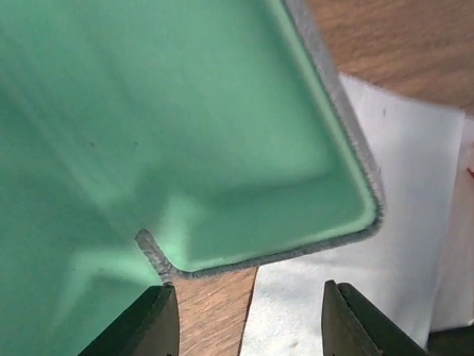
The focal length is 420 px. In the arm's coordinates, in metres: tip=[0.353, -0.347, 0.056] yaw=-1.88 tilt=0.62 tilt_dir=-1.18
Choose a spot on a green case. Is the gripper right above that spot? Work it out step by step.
Green case: pixel (124, 99)
Spot straight below the gripper: (201, 271)
Offset right in the picture ≈ -0.019 m
Offset up in the picture ≈ 0.051 m
Picture right, in the arm's axes = (cos(yaw), sin(yaw)) = (cos(-1.88), sin(-1.88)) = (-0.304, -0.953)
Picture up, in the arm's axes = (-sin(yaw), cos(yaw)) = (0.953, -0.304)
Move = offset right × picture right + offset up × picture up = -0.019 × (-0.304, -0.953) + 0.051 × (0.953, -0.304) = (0.054, 0.003) m
Target = tip + move = (0.353, -0.347) + (0.054, 0.003) = (0.407, -0.344) m
Distance to move = √(0.054² + 0.003²) = 0.054 m
Lined up (within 0.02 m)? 0.054 ≥ 0.02, so no
